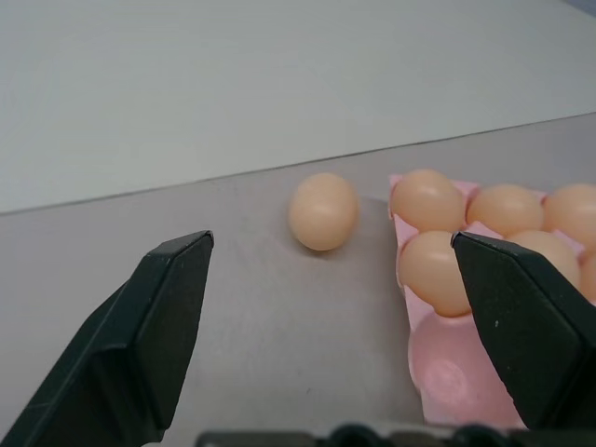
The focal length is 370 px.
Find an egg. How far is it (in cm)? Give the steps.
Position in the image: (322, 211)
Edge pixels: (304, 246), (342, 178)
Size in the image = √((342 - 304)² + (246 - 178)²) = 78 px
Real size ≈ 4.6 cm
Depth = focal length × real size / size in the image = 370 × 4.6 / 78 = 21.8 cm
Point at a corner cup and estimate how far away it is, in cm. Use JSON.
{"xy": [448, 378], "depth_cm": 15.8}
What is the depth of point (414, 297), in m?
0.17
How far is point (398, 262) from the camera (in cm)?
18.2
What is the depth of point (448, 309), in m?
0.17
